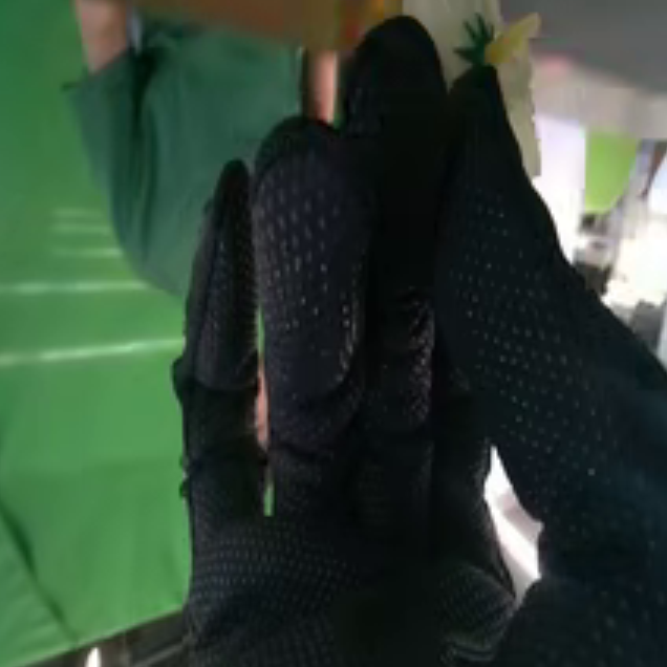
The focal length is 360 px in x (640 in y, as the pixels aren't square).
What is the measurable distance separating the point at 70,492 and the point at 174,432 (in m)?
0.296

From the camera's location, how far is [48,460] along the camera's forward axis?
1.022 m

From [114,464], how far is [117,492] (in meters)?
0.054

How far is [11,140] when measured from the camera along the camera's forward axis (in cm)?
86.4

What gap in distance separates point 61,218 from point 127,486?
48.6cm

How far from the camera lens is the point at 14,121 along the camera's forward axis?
0.858 meters

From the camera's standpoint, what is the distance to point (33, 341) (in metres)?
0.961

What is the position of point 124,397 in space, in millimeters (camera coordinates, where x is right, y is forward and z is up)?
(-642, 1089, -111)

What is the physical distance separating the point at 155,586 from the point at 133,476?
9.16 inches

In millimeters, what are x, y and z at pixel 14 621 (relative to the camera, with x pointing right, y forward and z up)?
(-932, 1038, -473)

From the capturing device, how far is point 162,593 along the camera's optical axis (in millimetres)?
1200

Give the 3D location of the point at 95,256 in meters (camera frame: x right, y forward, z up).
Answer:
(-0.665, 0.995, 0.121)

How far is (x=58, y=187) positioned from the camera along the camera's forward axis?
925 mm

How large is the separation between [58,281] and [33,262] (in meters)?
0.057

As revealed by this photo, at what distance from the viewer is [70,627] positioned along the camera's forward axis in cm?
109.3

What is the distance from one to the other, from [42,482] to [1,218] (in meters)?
0.426

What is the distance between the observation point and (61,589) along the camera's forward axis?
107.3 cm

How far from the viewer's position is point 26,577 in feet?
3.394
